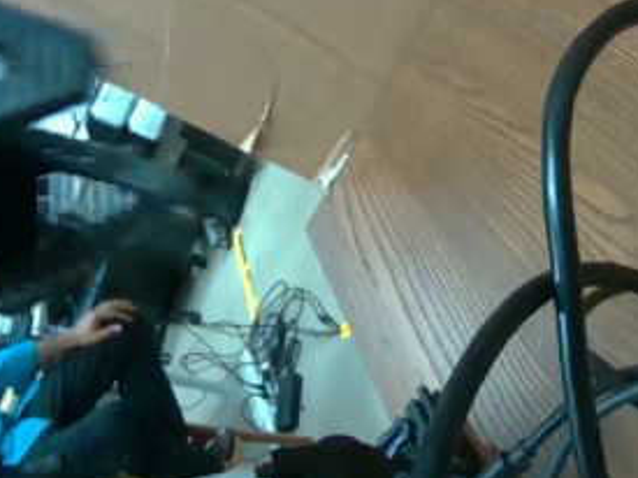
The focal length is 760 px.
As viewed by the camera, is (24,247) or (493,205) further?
(493,205)

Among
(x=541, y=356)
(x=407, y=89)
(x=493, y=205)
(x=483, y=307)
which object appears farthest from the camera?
(x=407, y=89)

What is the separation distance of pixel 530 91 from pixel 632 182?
174 mm

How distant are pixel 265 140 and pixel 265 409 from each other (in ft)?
7.732

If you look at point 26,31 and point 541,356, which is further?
point 541,356

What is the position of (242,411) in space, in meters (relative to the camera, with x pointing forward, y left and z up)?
(3.311, 0.323, -0.755)

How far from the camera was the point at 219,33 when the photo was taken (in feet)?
2.811

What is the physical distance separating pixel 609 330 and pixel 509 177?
0.647ft

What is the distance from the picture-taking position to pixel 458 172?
0.694 m

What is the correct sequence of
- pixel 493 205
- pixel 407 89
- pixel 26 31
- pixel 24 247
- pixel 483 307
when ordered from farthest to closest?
pixel 407 89 > pixel 493 205 > pixel 483 307 > pixel 24 247 > pixel 26 31

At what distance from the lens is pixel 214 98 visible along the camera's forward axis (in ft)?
2.921

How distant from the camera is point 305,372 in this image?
3.010 m

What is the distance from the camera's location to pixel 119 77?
86.1cm

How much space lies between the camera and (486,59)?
727 millimetres

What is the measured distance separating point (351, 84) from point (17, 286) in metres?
0.702

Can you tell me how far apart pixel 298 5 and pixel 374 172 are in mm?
201

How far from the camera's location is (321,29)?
87.3 cm

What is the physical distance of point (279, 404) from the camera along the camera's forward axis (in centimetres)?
303.6

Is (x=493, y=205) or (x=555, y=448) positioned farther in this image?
(x=493, y=205)

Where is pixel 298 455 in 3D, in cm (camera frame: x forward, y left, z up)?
(41.6, 1.1, -12.0)

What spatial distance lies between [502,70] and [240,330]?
3071 mm

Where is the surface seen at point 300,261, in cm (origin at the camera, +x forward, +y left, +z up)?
(346.8, 7.1, -10.4)

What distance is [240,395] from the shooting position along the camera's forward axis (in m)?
3.392
